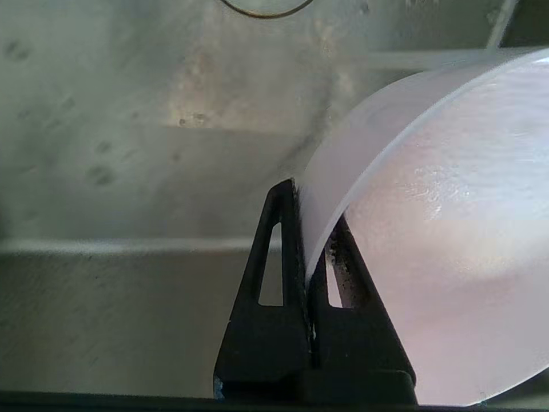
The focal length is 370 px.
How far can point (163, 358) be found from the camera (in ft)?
0.924

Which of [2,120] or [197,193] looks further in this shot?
[197,193]

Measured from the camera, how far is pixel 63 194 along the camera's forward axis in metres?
0.300

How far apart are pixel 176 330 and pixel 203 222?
0.103 meters

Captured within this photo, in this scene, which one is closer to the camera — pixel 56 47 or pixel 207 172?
pixel 56 47

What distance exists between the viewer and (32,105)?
0.264m

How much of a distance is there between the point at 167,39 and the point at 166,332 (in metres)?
0.229

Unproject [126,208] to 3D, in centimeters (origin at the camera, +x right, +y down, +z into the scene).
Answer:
(-13.1, 0.2, 32.4)

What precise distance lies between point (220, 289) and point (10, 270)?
0.177 m

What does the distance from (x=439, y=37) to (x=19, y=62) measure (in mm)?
348

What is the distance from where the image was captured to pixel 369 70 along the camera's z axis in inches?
13.50

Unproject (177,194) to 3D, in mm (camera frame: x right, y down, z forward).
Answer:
(-88, -10, 335)

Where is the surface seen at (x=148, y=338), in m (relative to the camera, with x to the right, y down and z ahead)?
(-0.100, 0.105, 0.290)

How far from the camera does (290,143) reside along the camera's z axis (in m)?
0.351

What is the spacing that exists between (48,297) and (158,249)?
0.098m

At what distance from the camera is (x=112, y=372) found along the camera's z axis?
0.266 metres

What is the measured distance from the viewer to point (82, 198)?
30.7 centimetres

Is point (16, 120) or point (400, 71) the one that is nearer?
point (16, 120)

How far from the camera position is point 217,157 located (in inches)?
13.08

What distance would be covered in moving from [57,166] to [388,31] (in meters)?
0.302

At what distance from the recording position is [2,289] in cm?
28.8
